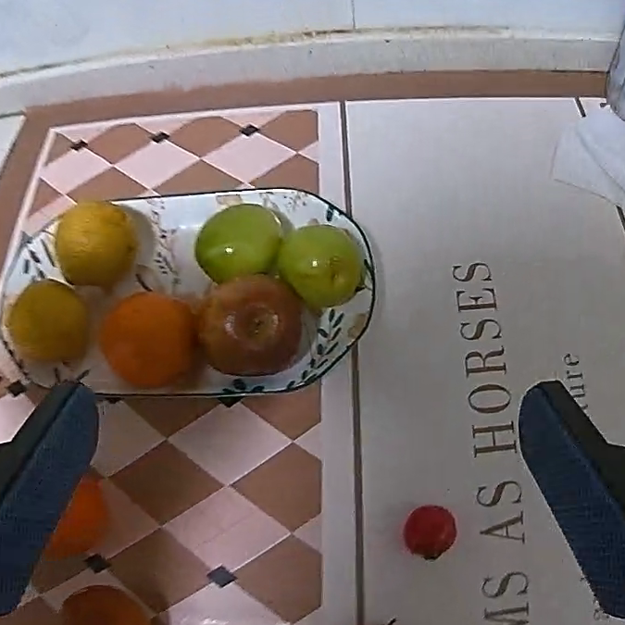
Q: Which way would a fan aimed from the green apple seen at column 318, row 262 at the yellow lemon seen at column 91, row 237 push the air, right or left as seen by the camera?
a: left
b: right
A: a: left
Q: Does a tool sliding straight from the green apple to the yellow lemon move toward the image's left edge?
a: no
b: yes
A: b: yes
